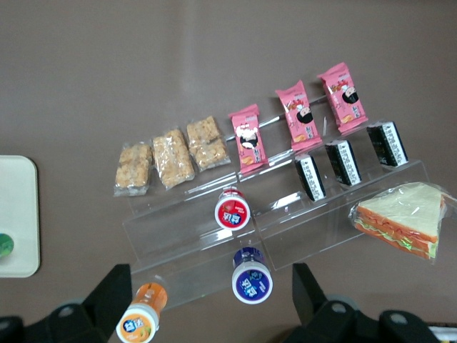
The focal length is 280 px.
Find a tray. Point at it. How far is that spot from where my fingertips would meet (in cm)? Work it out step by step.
Where the fingertips would meet: at (214, 266), depth ≈ 15.5 cm
Tray: at (18, 214), depth ≈ 59.6 cm
Ahead = object depth - fingertip depth = 59.6 - 15.5 = 44.1 cm
Right of the fingertips ≈ -45.6 cm
Down from the fingertips ≈ 4.0 cm
Distance = √(ahead² + right² + down²) = √(44.1² + (-45.6)² + 4.0²) = 63.6 cm
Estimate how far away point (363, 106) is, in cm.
58.1
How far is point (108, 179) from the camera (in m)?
0.59
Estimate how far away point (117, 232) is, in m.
0.60
